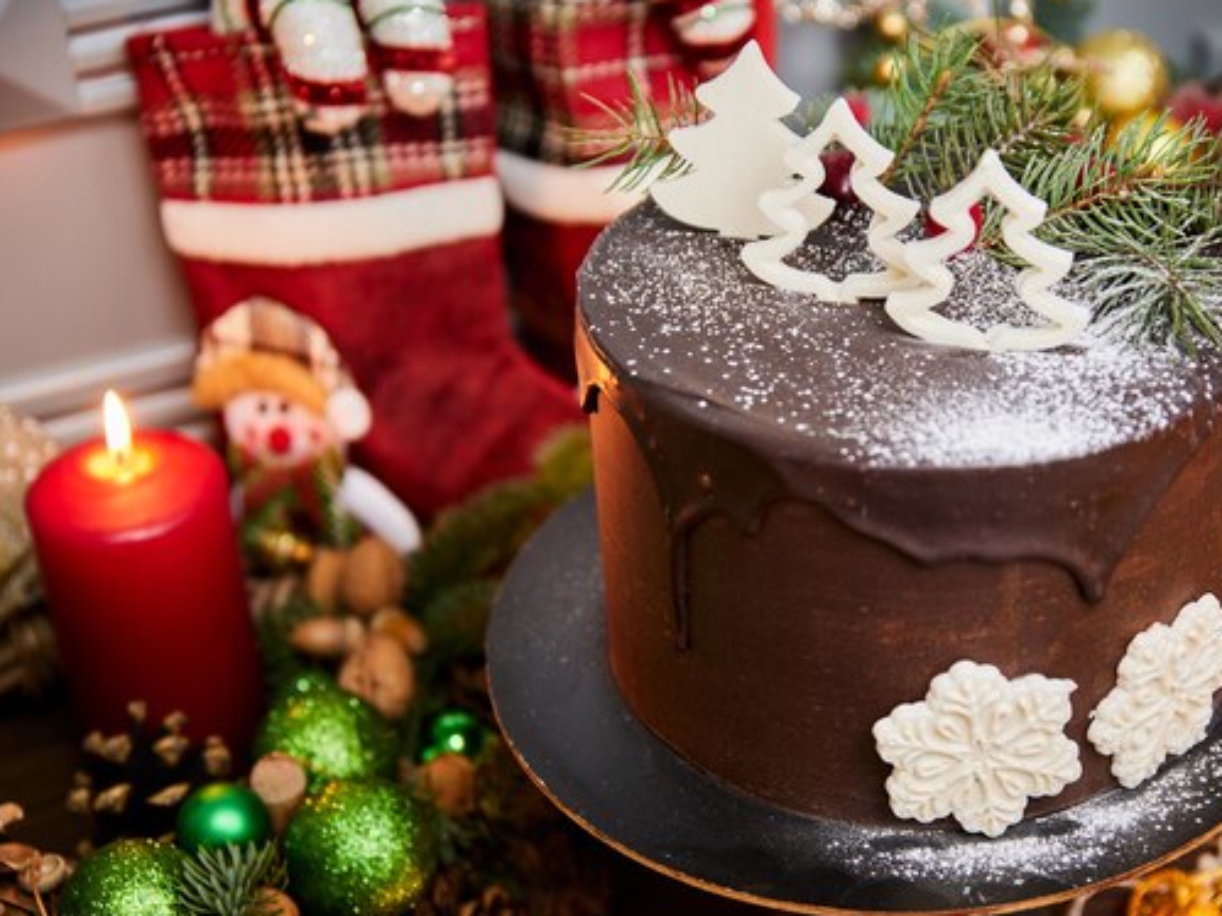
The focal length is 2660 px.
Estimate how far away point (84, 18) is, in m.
1.025
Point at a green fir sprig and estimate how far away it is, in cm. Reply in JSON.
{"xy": [1064, 160], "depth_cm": 84.9}
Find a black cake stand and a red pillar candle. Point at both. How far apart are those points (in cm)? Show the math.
Black cake stand: at (870, 855), depth ~ 81.3 cm
Red pillar candle: at (148, 581), depth ~ 96.5 cm
Difference across the image ~ 26.5 cm
Depth difference = 96.5 - 81.3 = 15.2 cm
Straight-line distance = sqrt(difference across the image**2 + depth difference**2) = sqrt(26.5**2 + 15.2**2) = 30.5 cm
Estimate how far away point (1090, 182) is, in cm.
84.5
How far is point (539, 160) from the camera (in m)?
1.087
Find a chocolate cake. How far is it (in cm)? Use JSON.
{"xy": [887, 503], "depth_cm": 76.4}
